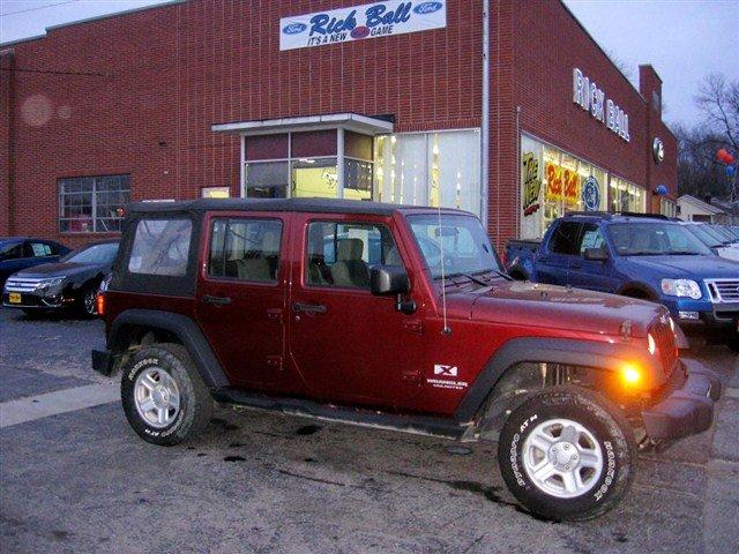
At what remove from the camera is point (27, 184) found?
2541 centimetres

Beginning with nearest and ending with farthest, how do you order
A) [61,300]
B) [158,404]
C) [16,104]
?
[158,404] → [61,300] → [16,104]

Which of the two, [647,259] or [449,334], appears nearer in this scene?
[449,334]

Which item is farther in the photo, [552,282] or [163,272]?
[552,282]

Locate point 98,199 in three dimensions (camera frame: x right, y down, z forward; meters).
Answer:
(-8.34, -2.40, 23.72)

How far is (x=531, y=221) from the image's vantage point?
1884cm

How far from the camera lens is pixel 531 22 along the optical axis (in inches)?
731

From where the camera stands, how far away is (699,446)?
5.98 metres

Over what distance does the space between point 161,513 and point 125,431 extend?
1987 mm

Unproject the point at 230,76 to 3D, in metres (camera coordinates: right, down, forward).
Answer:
(-3.75, -5.40, 20.73)

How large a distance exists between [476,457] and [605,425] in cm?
155

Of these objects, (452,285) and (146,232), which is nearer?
(452,285)

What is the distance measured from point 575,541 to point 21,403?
5.42m

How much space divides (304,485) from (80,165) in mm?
21337

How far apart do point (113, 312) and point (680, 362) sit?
4.33 meters

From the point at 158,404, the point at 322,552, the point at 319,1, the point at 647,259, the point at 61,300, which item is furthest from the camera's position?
the point at 319,1

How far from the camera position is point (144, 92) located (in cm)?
2241

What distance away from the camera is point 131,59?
22703 mm

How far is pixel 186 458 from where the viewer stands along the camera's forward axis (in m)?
5.59

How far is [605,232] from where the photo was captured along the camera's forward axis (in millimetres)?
10219

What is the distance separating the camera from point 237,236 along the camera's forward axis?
18.6ft

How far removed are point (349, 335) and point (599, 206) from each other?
23344 millimetres

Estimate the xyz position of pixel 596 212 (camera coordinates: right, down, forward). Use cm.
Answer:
(325, -92, 1103)
